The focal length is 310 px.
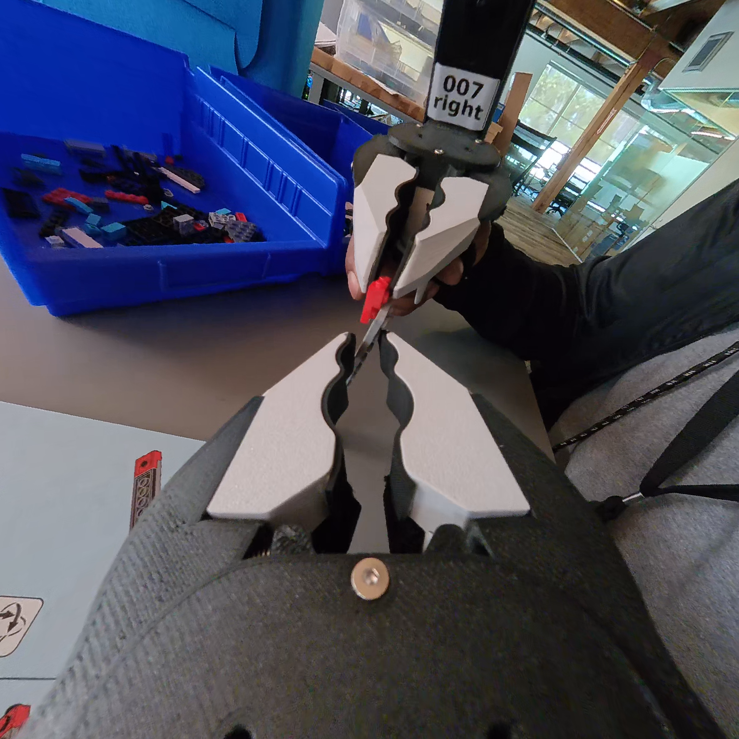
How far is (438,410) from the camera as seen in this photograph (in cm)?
8.9

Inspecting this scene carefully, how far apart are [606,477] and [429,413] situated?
261 millimetres

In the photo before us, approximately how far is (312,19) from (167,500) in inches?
26.83

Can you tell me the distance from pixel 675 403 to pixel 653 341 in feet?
0.220

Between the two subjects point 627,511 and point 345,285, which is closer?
point 627,511

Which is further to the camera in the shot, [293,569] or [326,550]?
[326,550]

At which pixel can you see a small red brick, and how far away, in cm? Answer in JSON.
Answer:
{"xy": [373, 300], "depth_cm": 12.7}

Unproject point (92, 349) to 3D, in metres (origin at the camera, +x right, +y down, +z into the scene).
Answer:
(-0.170, -0.012, 0.190)

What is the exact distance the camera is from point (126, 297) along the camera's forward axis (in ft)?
0.676

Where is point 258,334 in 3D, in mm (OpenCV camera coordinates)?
(-90, -28, 253)

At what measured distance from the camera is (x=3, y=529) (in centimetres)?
12.5

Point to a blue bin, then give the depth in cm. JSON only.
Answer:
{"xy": [200, 272], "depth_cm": 21.6}

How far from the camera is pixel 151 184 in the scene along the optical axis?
0.997ft

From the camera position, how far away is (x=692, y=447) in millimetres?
209

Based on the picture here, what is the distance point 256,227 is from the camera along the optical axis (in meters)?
0.328

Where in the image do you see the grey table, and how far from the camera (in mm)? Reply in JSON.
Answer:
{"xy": [160, 360], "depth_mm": 203}

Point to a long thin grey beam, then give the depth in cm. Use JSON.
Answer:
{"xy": [372, 330], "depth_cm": 13.3}

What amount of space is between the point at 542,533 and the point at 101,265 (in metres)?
0.234

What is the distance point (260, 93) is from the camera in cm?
41.1

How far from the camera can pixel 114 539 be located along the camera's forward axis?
0.135 metres

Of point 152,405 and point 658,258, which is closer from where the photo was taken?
point 152,405
